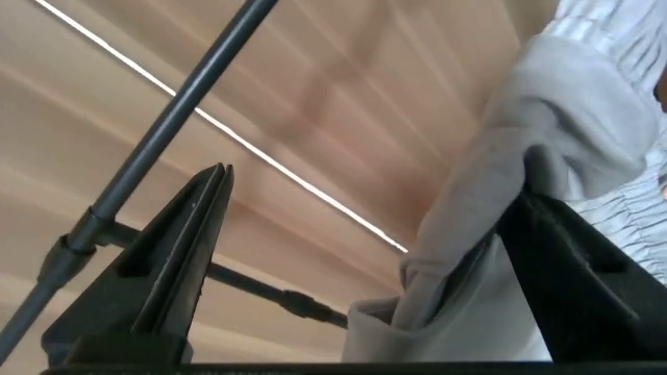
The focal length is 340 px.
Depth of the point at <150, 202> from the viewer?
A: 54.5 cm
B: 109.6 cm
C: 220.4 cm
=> A
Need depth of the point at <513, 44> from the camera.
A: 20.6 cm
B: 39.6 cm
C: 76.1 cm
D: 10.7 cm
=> C
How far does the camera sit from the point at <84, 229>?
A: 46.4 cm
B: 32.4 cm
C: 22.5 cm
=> B
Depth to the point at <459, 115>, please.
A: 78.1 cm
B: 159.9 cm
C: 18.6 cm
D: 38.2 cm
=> A
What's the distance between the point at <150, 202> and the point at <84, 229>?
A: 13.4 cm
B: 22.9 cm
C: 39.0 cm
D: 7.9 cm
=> B
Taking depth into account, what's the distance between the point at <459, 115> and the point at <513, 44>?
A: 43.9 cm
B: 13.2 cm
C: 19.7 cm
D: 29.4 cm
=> C
